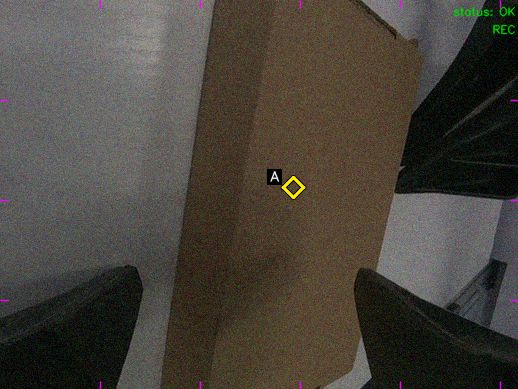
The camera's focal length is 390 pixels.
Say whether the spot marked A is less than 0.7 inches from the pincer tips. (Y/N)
N
